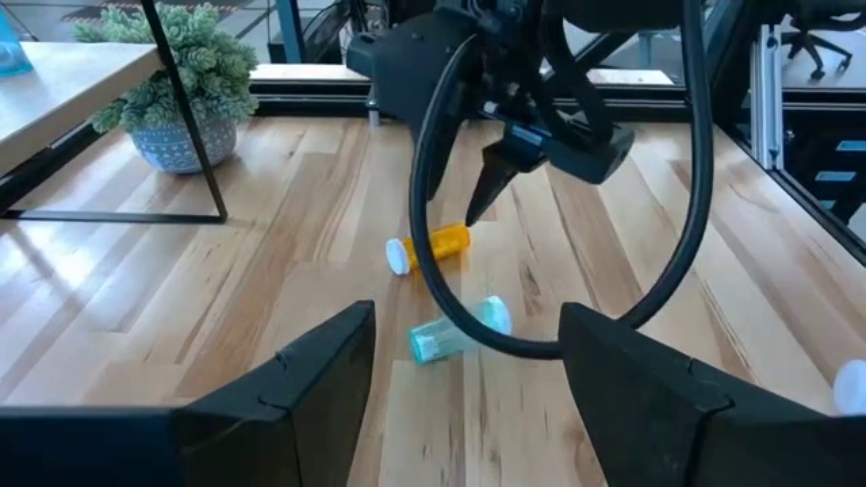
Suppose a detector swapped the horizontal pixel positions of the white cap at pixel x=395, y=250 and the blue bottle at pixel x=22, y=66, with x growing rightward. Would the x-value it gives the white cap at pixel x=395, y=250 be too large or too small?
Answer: too small
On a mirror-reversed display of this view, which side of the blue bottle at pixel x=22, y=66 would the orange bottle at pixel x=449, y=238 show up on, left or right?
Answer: left
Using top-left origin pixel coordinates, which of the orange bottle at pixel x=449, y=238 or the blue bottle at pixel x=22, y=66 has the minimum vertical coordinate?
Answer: the blue bottle
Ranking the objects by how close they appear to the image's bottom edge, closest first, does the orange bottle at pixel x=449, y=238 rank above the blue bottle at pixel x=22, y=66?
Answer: yes
